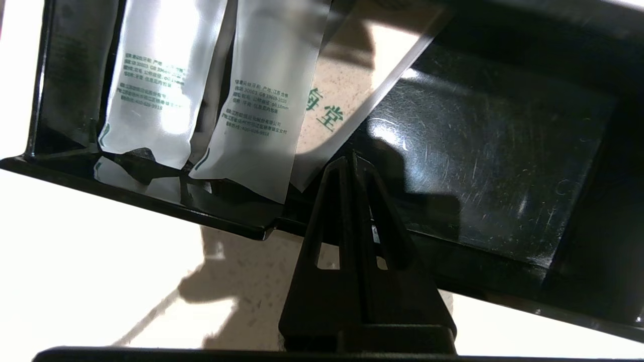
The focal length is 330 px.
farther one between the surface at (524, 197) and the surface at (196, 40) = surface at (524, 197)
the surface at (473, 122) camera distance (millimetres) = 133
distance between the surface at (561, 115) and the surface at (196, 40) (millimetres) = 143
